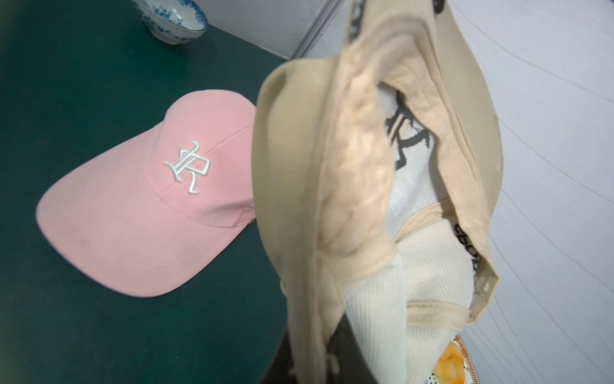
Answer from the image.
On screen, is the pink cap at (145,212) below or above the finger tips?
above

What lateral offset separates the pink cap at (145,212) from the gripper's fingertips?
left: 185 mm

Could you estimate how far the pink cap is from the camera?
235 mm

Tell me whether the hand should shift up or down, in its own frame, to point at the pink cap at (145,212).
down

